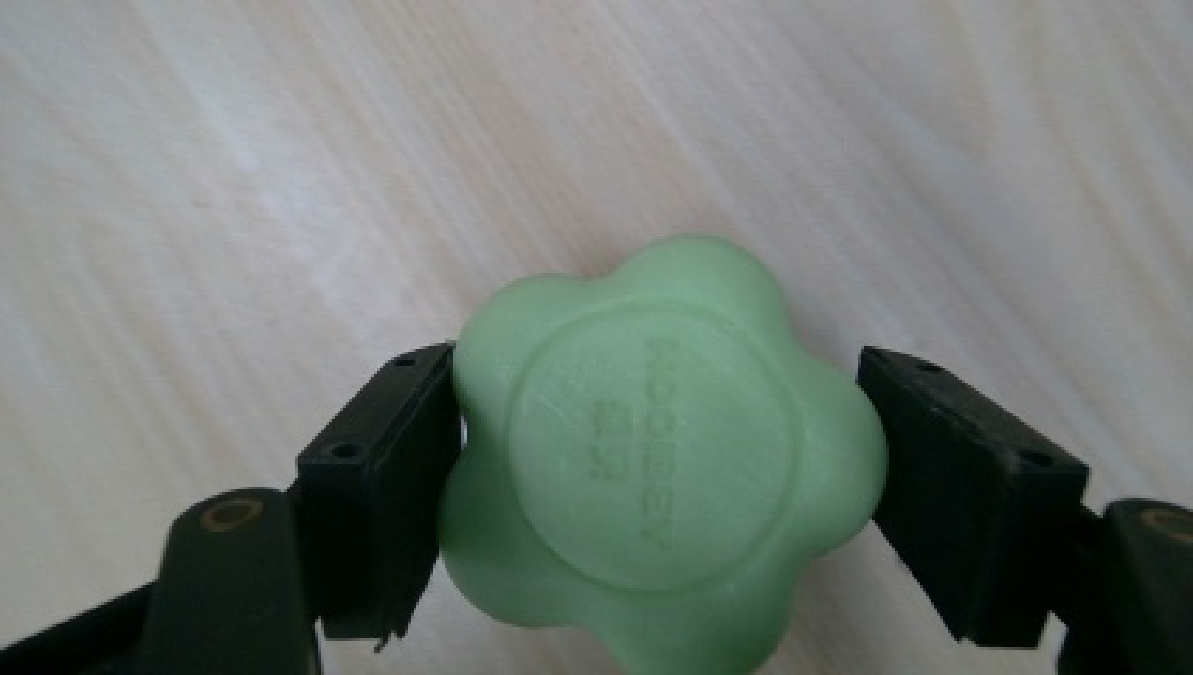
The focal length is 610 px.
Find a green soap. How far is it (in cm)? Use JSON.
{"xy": [668, 471], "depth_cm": 7.3}
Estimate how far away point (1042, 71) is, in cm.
12.3
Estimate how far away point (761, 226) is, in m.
0.127
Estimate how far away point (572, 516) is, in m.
0.074
